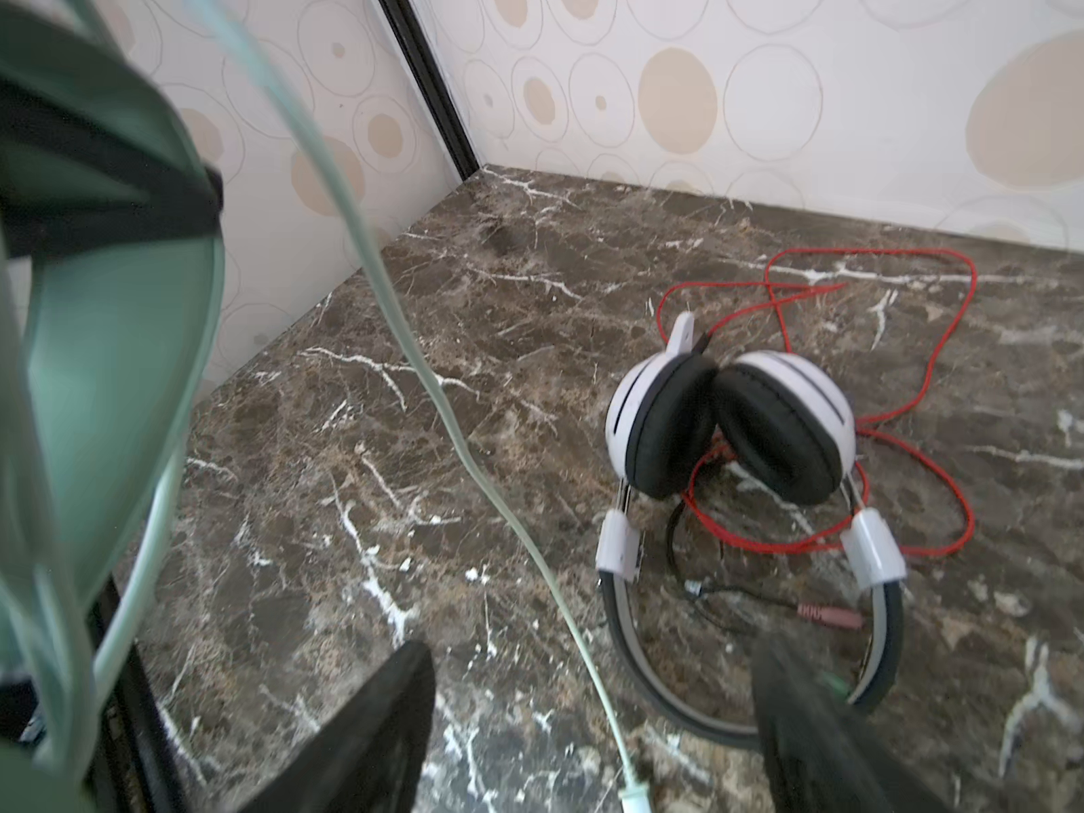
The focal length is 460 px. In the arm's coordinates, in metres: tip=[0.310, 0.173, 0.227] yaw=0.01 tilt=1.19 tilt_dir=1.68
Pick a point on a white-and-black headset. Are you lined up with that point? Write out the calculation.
White-and-black headset: pixel (778, 407)
Going straight down, the gripper lands at: (686, 757)
Gap right in the picture: about 0.081 m
Gap up in the picture: about 0.142 m
Picture right, in the arm's axes = (cos(yaw), sin(yaw)) = (cos(0.01), sin(0.01)) = (1.000, 0.010)
Picture up, in the arm's axes = (-sin(yaw), cos(yaw)) = (-0.010, 1.000)
Move = gap right * picture right + gap up * picture up = 0.081 * (1.000, 0.010) + 0.142 * (-0.010, 1.000) = (0.080, 0.143) m
Goal = tip + move = (0.310, 0.173) + (0.080, 0.143) = (0.390, 0.316) m
Length of the move = sqrt(0.080^2 + 0.143^2) = 0.164 m
Lined up (within 0.02 m)? 0.164 >= 0.02, so no
